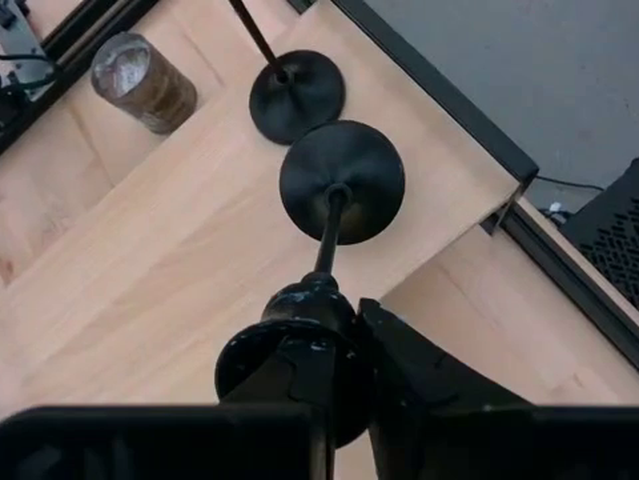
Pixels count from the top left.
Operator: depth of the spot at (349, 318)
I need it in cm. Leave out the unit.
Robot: 10.1
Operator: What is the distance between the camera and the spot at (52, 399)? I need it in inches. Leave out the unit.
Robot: 12.3
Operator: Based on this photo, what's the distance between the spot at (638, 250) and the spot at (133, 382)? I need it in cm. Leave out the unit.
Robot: 65.3
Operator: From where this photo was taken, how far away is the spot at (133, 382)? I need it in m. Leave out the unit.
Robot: 0.298
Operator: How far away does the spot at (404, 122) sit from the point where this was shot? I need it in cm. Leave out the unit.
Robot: 28.1
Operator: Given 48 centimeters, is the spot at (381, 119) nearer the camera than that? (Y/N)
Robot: Y.
